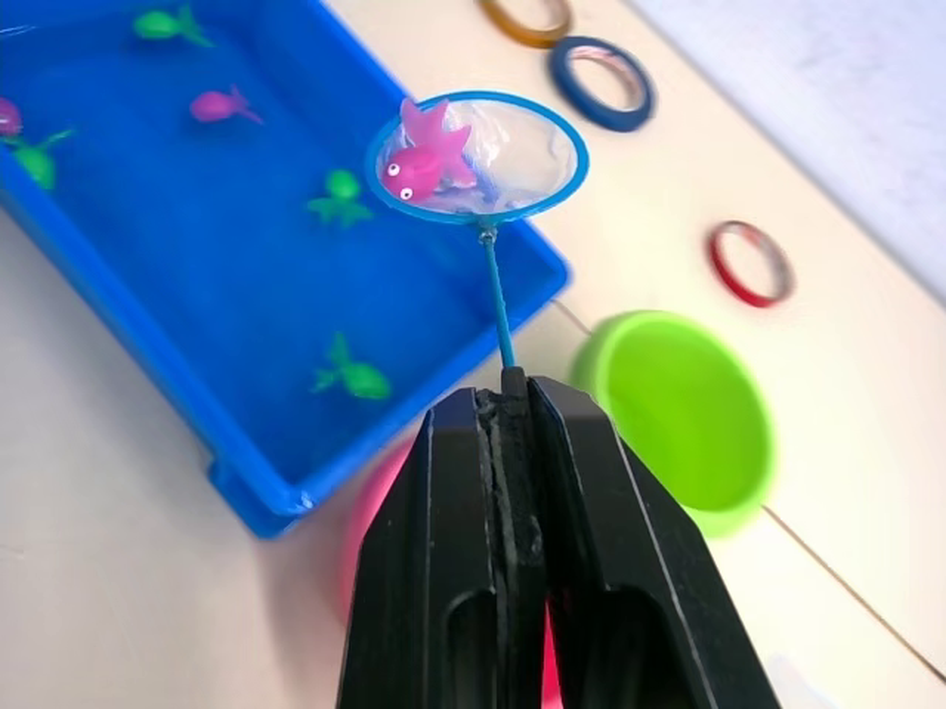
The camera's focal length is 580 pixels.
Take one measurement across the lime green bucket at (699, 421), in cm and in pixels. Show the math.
Actual span ~ 12.4 cm
Edge pixels: (611, 320), (765, 497)
Apparent span = sqrt((765 - 611)**2 + (497 - 320)**2) = 235 px
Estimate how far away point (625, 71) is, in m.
0.558
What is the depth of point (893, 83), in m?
0.560
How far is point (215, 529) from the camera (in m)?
0.265
